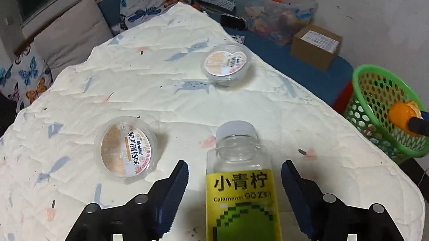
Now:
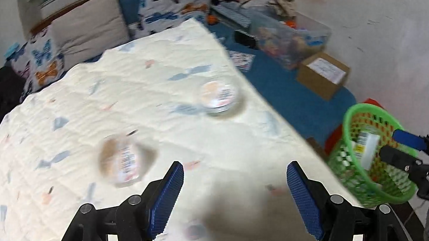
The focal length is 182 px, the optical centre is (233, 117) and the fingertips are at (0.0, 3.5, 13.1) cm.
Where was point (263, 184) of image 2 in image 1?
[292, 149]
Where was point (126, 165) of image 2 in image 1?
[135, 154]
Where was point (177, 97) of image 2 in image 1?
[179, 75]
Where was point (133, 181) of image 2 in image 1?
[145, 172]
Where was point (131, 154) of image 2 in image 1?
[140, 140]
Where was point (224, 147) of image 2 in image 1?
[242, 116]
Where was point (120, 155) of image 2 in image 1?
[126, 143]
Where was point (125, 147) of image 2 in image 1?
[131, 133]
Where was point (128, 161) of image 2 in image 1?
[136, 149]
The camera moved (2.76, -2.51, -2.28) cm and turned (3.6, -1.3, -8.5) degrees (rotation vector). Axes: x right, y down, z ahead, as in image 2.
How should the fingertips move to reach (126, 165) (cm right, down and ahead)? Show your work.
In image 1: (135, 154)
Lens distortion: too large to triangulate
Estimated depth ~ 19.0 cm
Right of the camera ~ -13.2 cm
Down from the camera ~ 5.9 cm
From the fingertips = (right, down, depth) - fingertips = (-13.2, 5.9, 19.0) - (0.0, 3.5, 13.1) = (-13.2, 2.4, 5.9) cm
Is that point where the fingertips would close? no
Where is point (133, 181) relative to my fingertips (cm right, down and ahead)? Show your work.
In image 1: (145, 172)
Lens distortion: too large to triangulate
Estimated depth ~ 19.5 cm
Right of the camera ~ -12.7 cm
Down from the camera ~ 8.1 cm
From the fingertips = (right, down, depth) - fingertips = (-12.7, 8.1, 19.5) - (0.0, 3.5, 13.1) = (-12.7, 4.6, 6.4) cm
Is that point where the fingertips would close? no
